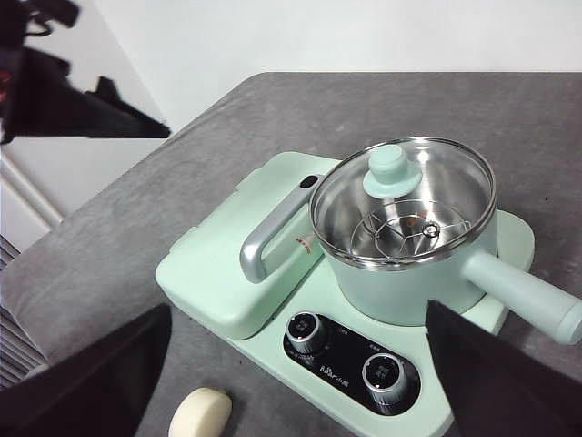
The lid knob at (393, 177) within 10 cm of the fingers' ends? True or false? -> false
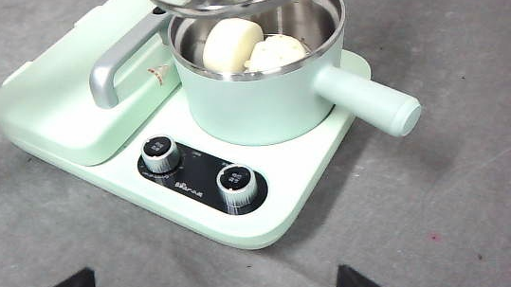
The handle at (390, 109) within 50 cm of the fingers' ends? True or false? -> true
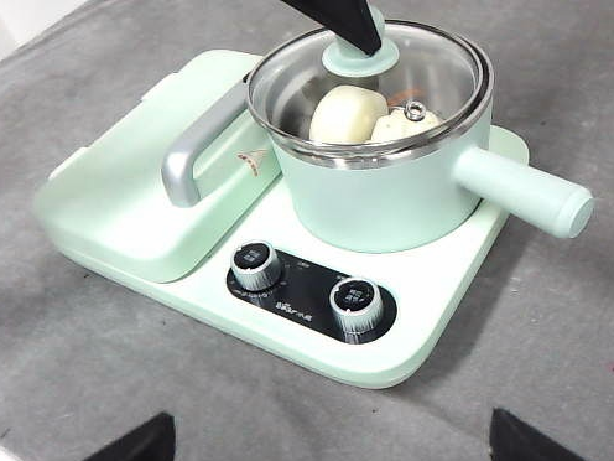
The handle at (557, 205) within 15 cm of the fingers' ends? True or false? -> false
